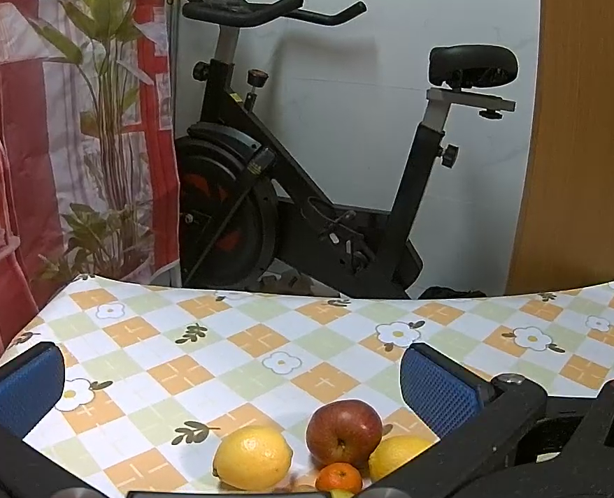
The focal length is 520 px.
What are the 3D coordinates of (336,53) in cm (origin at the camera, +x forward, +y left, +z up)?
(133.9, -8.8, 52.0)

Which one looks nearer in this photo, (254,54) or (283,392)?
(283,392)

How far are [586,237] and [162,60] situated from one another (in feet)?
3.142

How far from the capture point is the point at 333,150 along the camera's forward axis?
56.68 inches

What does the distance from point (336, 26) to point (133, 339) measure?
1068 millimetres

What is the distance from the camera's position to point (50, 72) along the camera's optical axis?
85.5cm

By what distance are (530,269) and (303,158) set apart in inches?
32.78

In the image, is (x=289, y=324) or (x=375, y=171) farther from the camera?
(x=375, y=171)

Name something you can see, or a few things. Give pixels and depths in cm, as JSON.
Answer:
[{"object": "exercise bike", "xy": [310, 186], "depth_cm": 121.4}, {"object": "wooden panel", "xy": [611, 31], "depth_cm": 60.3}, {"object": "red apple", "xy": [343, 431], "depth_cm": 39.9}, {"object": "small orange", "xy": [338, 477], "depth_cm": 37.4}, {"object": "checked tablecloth", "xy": [240, 346], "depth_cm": 57.3}]

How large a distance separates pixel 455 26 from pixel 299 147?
0.555 m

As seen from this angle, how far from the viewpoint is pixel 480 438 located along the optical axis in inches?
3.11

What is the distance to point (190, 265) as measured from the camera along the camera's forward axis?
1432 millimetres

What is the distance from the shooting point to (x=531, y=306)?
2.171ft

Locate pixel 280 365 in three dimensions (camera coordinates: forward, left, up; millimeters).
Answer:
(543, 26, -122)

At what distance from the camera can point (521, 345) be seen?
1.902ft

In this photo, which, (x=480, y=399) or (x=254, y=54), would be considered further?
(x=254, y=54)

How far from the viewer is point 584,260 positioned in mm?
741

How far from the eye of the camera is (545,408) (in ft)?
0.296
